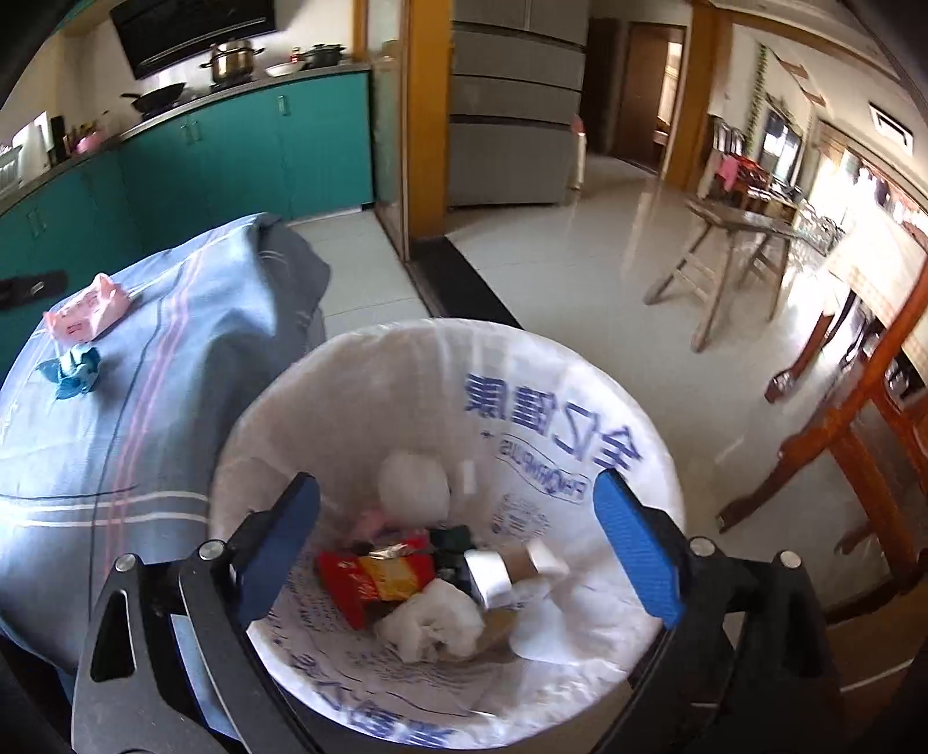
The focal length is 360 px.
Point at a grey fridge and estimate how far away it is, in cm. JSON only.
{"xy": [511, 116], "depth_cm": 138.4}
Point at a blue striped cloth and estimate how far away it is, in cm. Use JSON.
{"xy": [174, 372], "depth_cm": 21.3}
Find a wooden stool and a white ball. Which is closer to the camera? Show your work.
Wooden stool: at (731, 256), depth: about 82.4 cm
White ball: at (413, 486), depth: about 32.8 cm
Depths: 32.8 < 82.4
Closer to the camera: white ball
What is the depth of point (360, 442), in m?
0.296
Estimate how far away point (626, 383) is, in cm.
91.6
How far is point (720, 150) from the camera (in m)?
2.362
